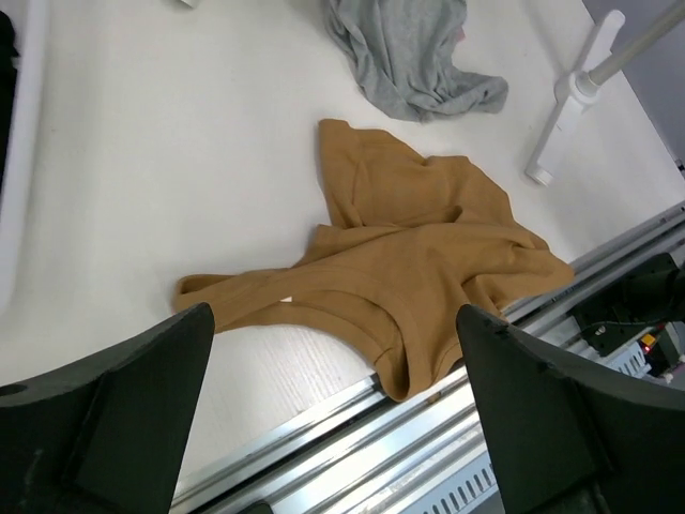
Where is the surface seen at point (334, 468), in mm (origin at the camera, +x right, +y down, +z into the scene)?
(-9, 196, 393)

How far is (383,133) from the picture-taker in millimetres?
488

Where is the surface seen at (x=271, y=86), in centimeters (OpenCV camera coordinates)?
(-8.2, -19.8, 47.0)

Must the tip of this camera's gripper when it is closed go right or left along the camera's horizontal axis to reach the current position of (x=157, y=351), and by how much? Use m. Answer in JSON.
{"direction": "left", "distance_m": 0.044}

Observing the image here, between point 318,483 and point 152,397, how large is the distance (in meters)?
0.34

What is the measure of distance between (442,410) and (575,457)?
0.39 m

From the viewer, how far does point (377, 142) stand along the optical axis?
483 millimetres

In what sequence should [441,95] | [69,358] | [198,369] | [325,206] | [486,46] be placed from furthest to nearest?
[486,46] → [441,95] → [325,206] → [69,358] → [198,369]

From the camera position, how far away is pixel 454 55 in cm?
56.3

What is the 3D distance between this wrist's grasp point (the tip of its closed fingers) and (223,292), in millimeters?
250

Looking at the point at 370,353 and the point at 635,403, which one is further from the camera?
the point at 370,353

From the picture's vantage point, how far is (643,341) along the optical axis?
54.4cm

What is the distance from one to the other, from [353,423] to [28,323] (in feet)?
0.99

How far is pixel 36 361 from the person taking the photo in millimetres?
343

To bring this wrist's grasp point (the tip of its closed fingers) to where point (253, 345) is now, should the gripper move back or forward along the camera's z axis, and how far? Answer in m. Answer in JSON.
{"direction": "forward", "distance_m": 0.247}

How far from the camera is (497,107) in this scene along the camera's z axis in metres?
0.55

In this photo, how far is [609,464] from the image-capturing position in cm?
6.6

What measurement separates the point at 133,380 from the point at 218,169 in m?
0.37

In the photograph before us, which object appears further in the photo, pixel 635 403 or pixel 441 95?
pixel 441 95

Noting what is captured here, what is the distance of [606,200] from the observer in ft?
1.91

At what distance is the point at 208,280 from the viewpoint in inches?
15.27

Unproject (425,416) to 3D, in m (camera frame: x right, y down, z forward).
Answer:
(0.084, 0.161, 0.431)

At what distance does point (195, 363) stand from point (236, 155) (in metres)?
0.35

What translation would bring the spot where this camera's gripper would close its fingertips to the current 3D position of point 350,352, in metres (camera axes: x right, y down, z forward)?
(0.008, 0.074, 0.274)

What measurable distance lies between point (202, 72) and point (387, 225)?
0.26 metres

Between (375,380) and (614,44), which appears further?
(614,44)

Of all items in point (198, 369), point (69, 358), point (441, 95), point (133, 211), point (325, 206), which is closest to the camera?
point (198, 369)
